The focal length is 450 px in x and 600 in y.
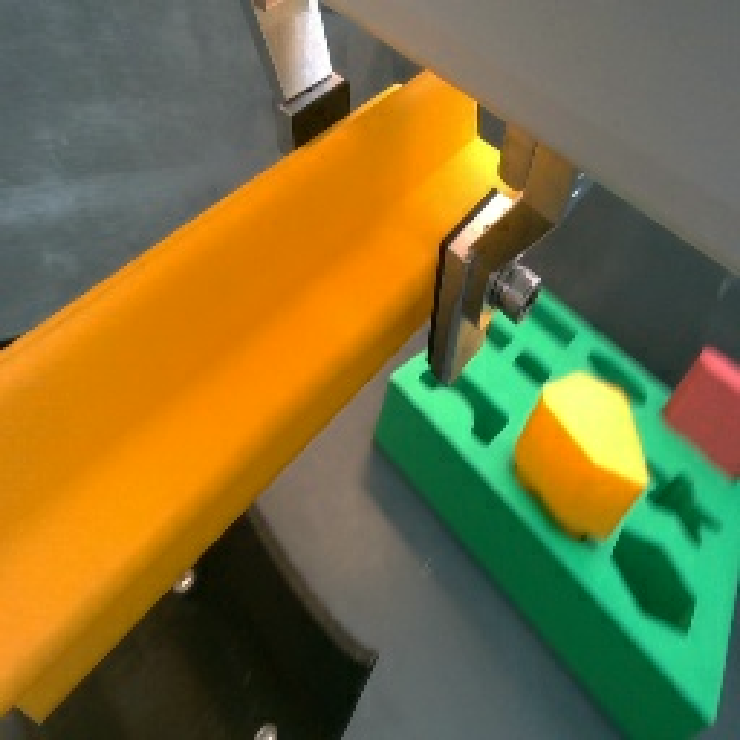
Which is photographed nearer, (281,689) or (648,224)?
(281,689)

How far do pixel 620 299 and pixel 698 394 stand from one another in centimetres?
14.2

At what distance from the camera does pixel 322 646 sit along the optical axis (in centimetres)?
19.7

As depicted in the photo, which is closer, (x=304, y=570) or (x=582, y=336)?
(x=304, y=570)

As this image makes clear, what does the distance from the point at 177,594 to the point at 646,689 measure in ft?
0.853

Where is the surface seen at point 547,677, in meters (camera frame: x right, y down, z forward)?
(0.114, 0.142, 0.274)

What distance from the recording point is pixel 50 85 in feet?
1.113

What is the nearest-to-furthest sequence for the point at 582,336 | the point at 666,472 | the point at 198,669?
the point at 198,669 → the point at 666,472 → the point at 582,336

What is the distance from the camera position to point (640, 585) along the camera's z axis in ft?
0.999

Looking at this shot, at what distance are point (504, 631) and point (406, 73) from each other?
1.745 feet

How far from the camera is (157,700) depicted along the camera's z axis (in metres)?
0.210

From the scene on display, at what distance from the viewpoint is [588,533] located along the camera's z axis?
0.268 metres

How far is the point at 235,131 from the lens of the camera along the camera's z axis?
436mm

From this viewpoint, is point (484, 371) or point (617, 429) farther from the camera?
point (484, 371)

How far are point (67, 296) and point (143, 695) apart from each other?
230 mm

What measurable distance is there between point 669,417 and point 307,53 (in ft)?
1.256

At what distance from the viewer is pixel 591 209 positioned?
0.488m

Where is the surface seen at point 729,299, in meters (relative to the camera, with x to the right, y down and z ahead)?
(0.349, -0.050, 0.424)

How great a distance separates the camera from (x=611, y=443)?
0.256 m

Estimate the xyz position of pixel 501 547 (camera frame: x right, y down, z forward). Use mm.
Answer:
(91, 87, 292)

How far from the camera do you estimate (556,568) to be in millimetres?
268

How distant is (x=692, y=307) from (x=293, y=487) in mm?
411

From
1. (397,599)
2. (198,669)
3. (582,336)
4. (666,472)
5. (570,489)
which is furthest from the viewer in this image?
(582,336)
